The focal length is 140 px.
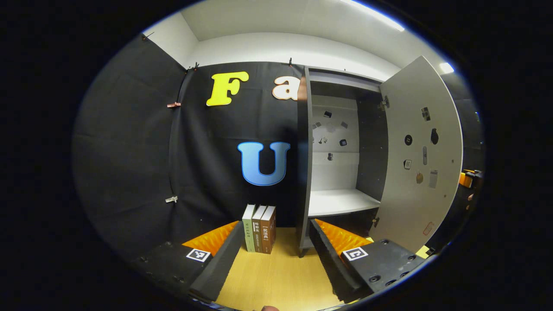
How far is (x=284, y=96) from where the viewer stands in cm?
85.2

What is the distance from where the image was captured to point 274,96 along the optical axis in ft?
2.779

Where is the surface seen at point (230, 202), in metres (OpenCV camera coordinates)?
(-0.299, 0.341, 0.842)

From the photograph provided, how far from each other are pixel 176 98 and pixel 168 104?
0.107 meters

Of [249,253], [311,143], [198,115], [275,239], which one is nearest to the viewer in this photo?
[311,143]

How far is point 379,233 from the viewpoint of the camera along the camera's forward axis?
389mm

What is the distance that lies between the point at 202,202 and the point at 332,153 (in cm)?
89.7

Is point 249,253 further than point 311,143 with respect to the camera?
Yes

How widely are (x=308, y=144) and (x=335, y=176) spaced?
42.5 cm

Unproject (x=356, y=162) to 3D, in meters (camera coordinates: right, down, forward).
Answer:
(0.492, 0.033, 0.739)

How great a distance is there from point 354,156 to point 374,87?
18.62 inches

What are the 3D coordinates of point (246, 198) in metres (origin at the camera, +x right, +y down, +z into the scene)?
(-0.190, 0.307, 0.857)

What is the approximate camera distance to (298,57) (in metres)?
0.855

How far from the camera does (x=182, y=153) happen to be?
0.744m

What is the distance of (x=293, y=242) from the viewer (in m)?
0.651

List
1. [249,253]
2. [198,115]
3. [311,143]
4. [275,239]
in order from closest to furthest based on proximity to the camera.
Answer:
[311,143] → [249,253] → [275,239] → [198,115]

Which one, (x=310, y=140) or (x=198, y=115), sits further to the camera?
(x=198, y=115)

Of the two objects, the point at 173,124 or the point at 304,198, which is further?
the point at 173,124

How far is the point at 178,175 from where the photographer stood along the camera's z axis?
0.724 m

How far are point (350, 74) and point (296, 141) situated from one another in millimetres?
553

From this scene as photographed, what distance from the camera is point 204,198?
80.5 centimetres

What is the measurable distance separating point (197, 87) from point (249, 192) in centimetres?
92.8

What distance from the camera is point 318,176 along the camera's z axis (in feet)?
2.455
